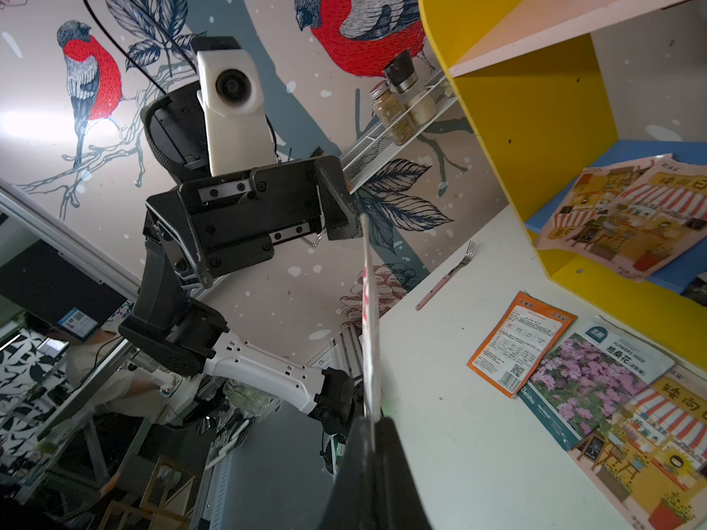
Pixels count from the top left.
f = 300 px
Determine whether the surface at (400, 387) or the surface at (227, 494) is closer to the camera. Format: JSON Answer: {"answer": "surface at (400, 387)"}
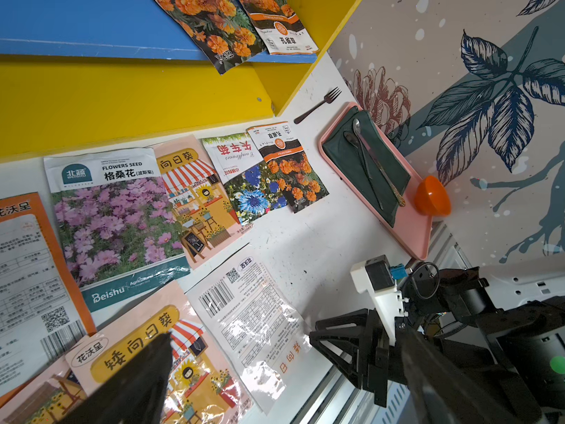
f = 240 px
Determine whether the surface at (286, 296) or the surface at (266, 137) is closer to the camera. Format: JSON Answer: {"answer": "surface at (286, 296)"}
